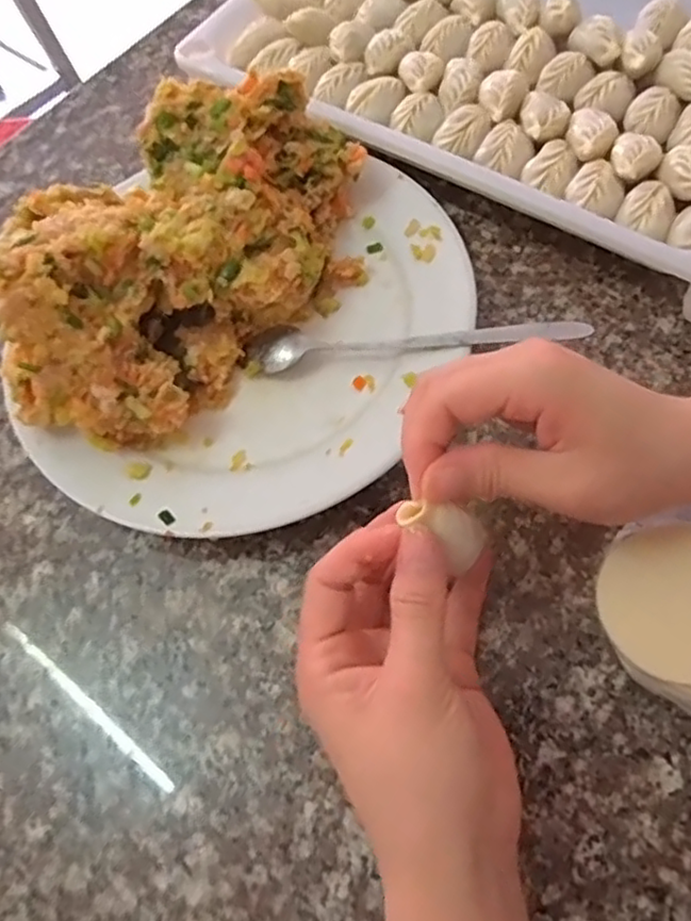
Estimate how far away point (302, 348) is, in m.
0.35
